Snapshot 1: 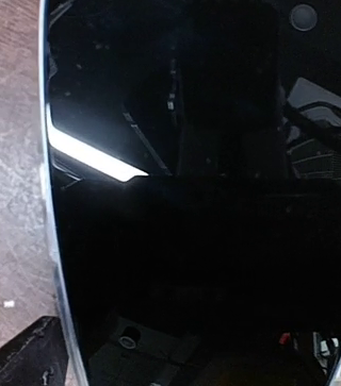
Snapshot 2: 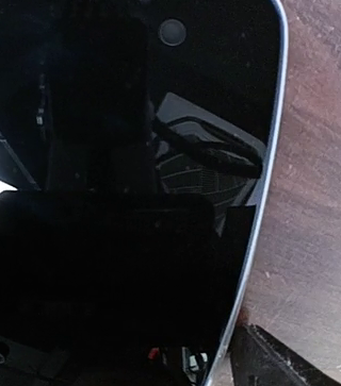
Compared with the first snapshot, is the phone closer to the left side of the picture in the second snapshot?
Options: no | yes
yes
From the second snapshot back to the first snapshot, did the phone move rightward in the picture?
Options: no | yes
yes
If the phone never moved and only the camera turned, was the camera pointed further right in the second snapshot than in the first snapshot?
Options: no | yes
yes
